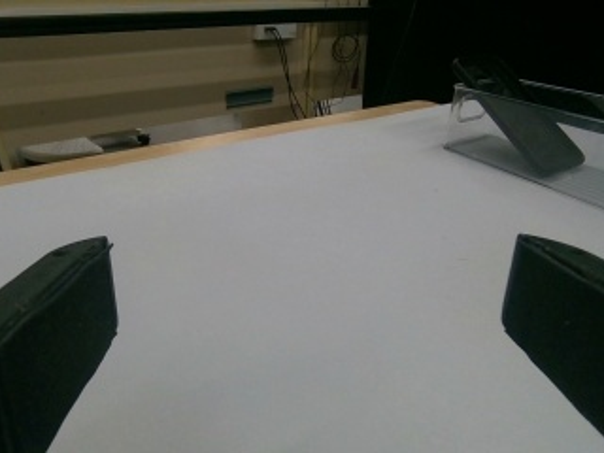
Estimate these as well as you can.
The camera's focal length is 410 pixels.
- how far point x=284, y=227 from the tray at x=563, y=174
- Measured in 3D, the distance from point x=284, y=227 to the tray at x=563, y=174 is 27 cm.
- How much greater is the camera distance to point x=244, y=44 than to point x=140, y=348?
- Behind point x=140, y=348, at a greater camera distance, sits point x=244, y=44, by 129 cm.
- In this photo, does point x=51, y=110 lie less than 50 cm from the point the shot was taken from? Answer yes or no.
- No
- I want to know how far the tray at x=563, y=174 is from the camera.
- The z-distance from the camera to the tray at x=563, y=174 is 41 cm.
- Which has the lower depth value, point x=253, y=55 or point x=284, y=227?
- Comparing point x=253, y=55 and point x=284, y=227, the smaller distance from the camera belongs to point x=284, y=227.
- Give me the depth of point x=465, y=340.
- From the viewpoint of this photo, point x=465, y=340 is 24 cm away.
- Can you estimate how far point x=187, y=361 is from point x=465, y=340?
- The straight-line distance between point x=465, y=340 and point x=187, y=361 is 15 cm.
